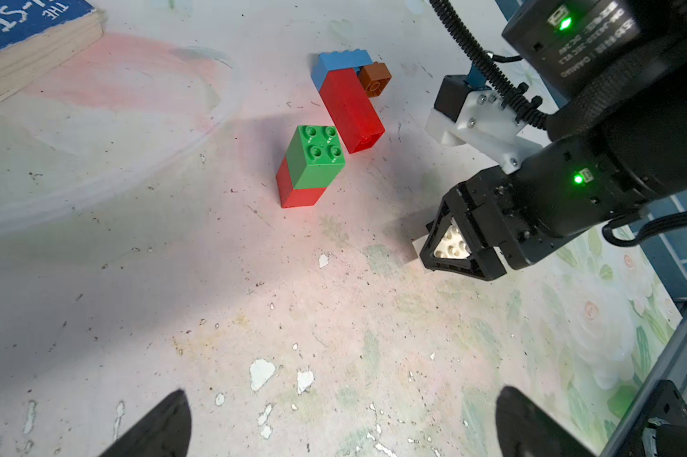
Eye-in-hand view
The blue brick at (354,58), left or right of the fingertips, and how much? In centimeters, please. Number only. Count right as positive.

+1.3

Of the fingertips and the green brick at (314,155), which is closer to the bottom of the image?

the fingertips

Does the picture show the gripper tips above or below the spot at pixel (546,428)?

above

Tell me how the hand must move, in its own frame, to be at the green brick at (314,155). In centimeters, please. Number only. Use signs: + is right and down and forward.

[-2.1, -2.3, +15.6]

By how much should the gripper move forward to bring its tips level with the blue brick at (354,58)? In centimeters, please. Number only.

31.5

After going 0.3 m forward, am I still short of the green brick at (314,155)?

nope

